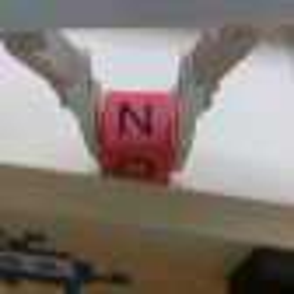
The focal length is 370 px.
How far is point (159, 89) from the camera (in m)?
0.243
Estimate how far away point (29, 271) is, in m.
0.172
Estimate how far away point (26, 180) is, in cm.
12.3
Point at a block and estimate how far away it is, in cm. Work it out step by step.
Location: (134, 127)
Opposite edges: (103, 138), (169, 138)
Apparent size = 169 − 103 = 66 px
Real size ≈ 3.3 cm
Distance from the camera = focal length × real size / apparent size = 370 × 3.3 / 66 = 18.5 cm
